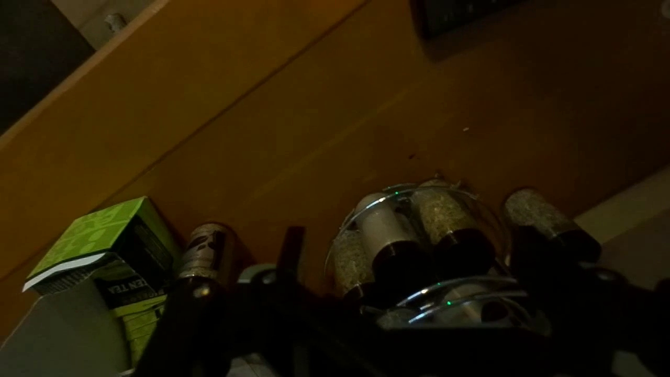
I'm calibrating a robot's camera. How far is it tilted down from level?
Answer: roughly 61 deg
